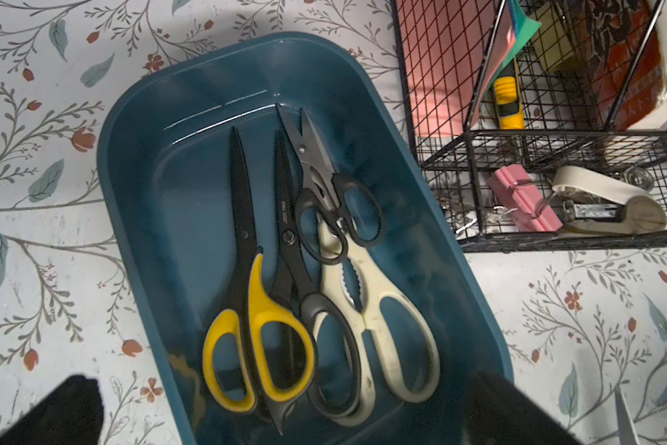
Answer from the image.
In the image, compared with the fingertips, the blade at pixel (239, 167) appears higher.
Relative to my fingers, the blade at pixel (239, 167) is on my left.
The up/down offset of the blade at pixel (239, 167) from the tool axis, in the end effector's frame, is 3.3 centimetres down.
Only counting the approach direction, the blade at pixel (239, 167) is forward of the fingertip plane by 18.4 centimetres.
